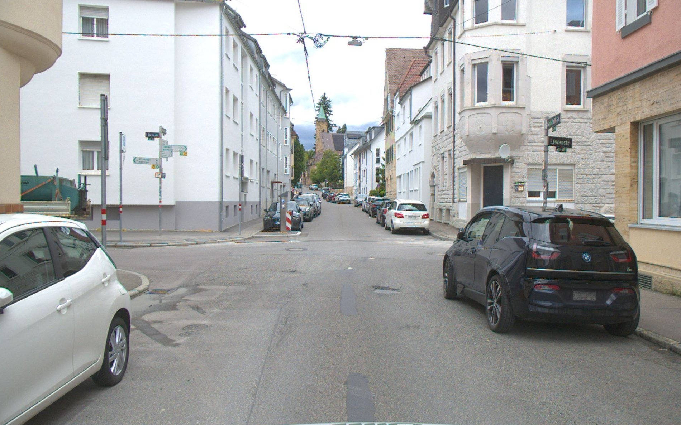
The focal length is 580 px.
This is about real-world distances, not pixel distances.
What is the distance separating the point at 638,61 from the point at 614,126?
5.01 ft

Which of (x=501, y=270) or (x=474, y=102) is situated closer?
(x=501, y=270)

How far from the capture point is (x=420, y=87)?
45.7 m

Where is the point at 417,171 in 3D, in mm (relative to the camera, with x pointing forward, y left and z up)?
(44283, -5868, 2978)

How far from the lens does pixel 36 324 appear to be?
367cm

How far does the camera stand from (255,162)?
122ft

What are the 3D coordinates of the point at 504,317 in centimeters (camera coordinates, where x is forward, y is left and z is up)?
(720, -204, -125)

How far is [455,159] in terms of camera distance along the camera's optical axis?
2986 centimetres

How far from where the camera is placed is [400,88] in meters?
53.2

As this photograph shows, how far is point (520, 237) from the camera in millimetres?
7342

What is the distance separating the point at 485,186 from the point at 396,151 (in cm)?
3675

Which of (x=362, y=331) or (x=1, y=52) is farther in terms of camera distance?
(x=1, y=52)

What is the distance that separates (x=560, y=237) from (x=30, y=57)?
9.09m

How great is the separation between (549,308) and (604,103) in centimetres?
781

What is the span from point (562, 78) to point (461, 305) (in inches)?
751

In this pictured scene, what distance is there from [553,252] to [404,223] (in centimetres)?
1997

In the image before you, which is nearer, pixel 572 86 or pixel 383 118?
pixel 572 86

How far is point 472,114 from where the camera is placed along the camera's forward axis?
2510cm

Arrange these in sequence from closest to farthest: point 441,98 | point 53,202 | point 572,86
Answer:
1. point 53,202
2. point 572,86
3. point 441,98

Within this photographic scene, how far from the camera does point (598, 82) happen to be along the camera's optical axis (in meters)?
13.1

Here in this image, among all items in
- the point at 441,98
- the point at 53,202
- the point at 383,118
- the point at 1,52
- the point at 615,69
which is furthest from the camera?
the point at 383,118

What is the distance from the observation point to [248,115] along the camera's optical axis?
3458 centimetres

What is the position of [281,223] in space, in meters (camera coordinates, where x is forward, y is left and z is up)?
(26.95, 2.77, -0.50)
